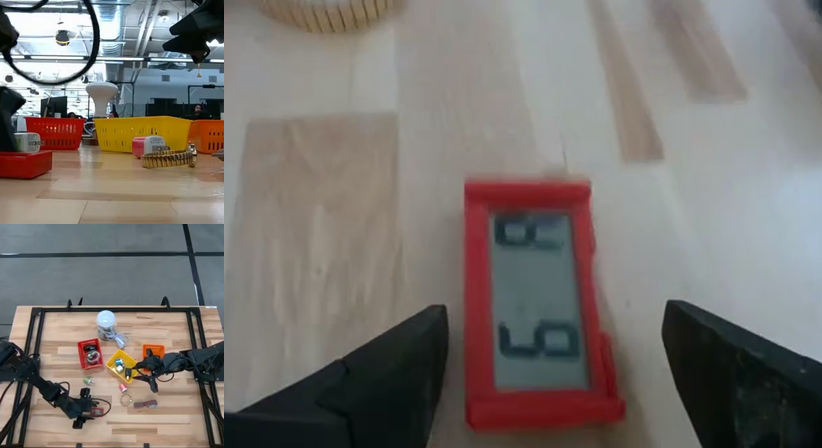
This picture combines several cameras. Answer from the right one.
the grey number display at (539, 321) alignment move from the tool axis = Left: 0.6 cm, then up: 0.2 cm
